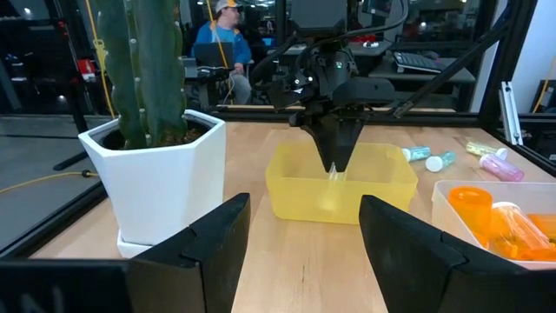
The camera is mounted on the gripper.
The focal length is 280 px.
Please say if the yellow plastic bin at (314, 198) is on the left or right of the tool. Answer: right
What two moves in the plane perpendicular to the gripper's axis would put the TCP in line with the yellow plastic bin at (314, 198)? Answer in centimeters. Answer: right: 3.1 cm, down: 11.2 cm
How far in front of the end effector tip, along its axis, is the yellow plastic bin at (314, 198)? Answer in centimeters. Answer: 22.1 cm
